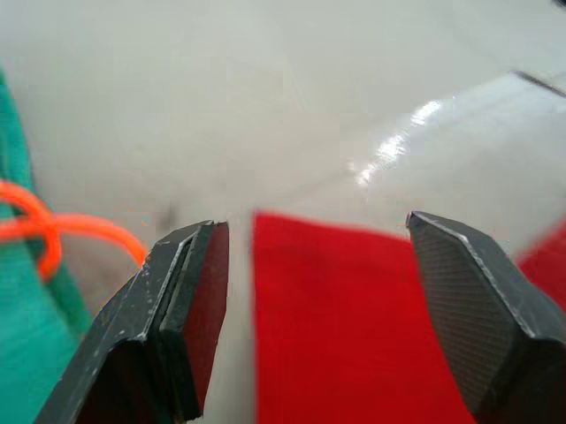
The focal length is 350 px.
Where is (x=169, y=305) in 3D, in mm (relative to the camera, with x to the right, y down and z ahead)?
(-19, 16, 59)

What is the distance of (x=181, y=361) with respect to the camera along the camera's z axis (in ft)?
0.189

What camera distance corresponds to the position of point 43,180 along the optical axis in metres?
0.135

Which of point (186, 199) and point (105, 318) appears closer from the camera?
point (105, 318)

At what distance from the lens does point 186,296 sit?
0.200ft

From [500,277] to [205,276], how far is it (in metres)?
0.054

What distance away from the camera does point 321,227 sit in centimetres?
16.3

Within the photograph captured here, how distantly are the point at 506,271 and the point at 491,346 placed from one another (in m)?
0.014

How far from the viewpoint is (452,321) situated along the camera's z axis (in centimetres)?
7.2

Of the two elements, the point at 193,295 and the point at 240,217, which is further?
the point at 240,217

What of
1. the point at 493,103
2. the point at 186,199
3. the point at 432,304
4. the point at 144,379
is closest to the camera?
the point at 144,379

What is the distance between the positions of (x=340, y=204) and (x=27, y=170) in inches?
5.37

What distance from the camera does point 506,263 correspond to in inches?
2.52

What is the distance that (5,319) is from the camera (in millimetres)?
87

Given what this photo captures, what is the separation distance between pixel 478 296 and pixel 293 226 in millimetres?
102

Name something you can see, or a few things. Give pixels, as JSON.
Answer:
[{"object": "cord", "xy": [53, 231]}]

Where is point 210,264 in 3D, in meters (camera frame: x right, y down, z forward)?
(-0.015, 0.011, 0.073)

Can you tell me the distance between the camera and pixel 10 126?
14.6 centimetres
